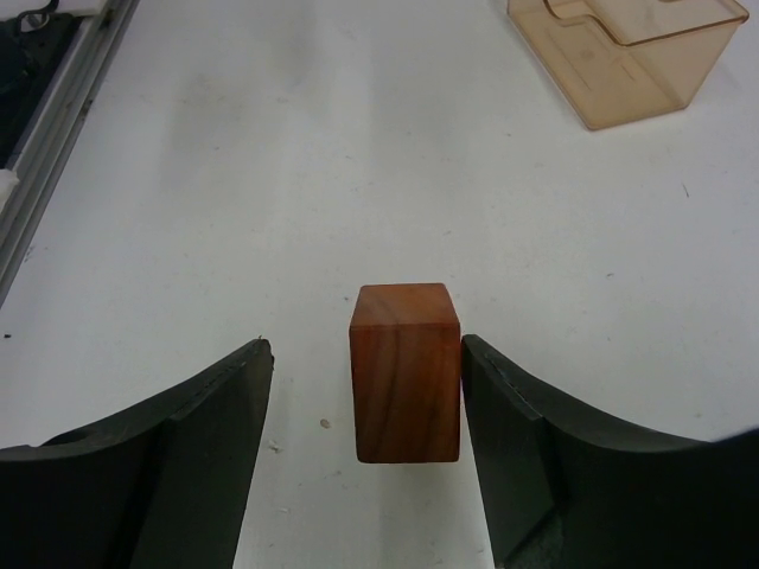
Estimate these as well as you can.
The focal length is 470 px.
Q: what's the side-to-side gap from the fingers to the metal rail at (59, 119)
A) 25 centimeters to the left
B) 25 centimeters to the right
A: A
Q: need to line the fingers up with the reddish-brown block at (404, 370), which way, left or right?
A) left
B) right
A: B
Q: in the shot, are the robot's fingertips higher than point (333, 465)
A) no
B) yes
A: B
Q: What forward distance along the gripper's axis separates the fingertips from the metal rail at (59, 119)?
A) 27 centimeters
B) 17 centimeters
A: A
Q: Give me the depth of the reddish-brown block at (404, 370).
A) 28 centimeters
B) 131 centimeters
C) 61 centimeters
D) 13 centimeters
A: D
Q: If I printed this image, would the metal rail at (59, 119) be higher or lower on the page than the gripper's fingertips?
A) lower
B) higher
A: B
